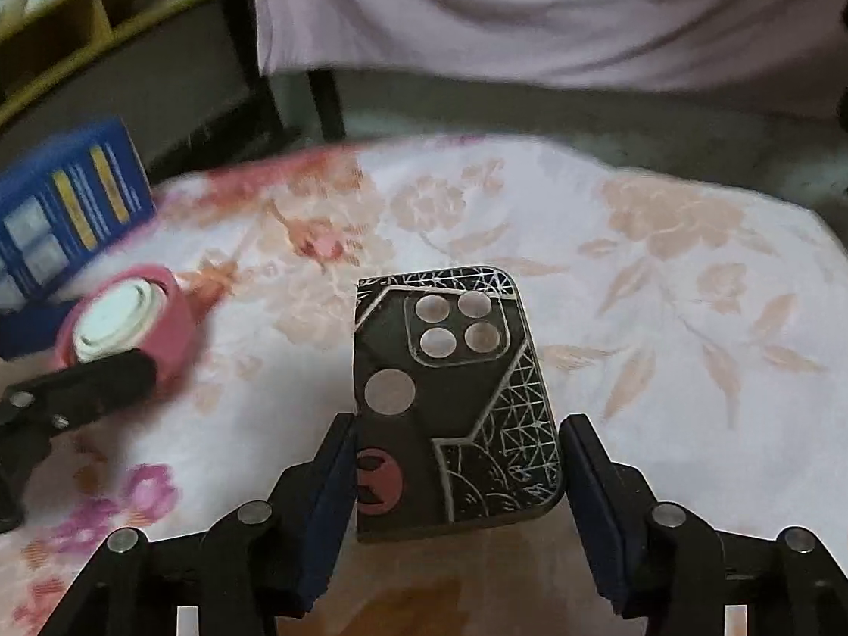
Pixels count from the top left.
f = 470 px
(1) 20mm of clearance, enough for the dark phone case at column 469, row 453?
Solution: no
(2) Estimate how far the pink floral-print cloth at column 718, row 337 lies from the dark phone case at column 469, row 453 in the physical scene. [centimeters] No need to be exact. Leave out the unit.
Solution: 10
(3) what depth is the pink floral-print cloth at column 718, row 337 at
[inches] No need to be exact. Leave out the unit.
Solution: 6
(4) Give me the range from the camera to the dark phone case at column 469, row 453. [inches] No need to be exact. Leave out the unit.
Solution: 4
